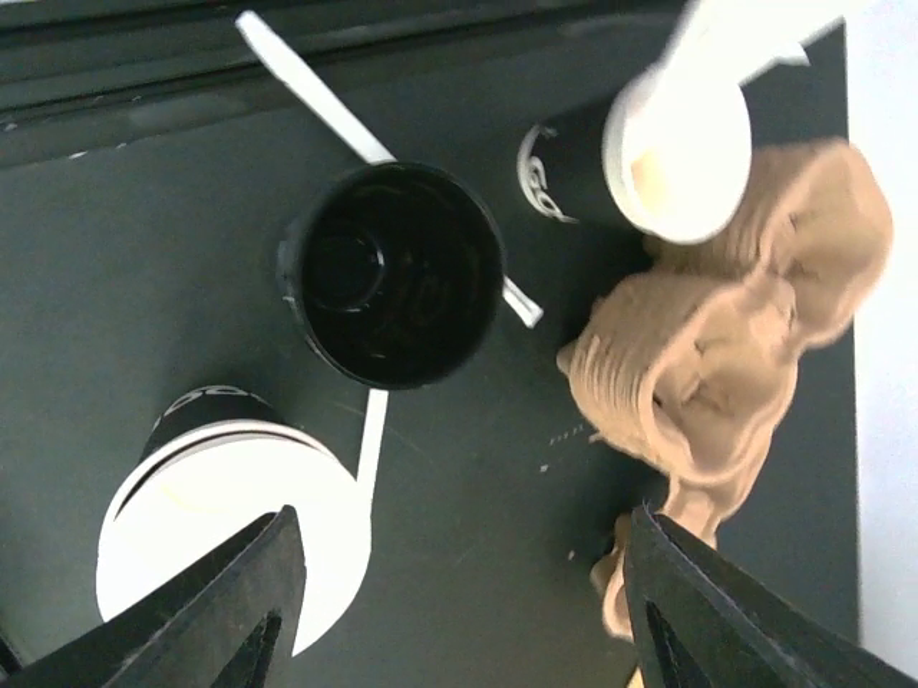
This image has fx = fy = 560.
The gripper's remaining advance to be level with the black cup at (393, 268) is 8.7 in.
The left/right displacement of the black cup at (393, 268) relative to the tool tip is 1.6 in to the left.
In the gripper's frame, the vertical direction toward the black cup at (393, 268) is down.
